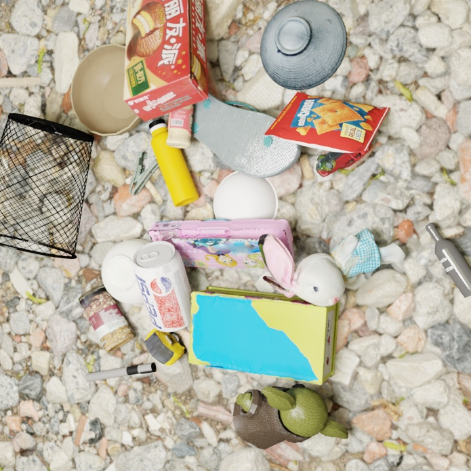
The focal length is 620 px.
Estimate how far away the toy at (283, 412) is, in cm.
92.3
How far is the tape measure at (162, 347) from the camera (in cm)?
102.6
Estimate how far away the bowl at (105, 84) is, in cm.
105.6
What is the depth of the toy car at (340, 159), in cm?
91.7
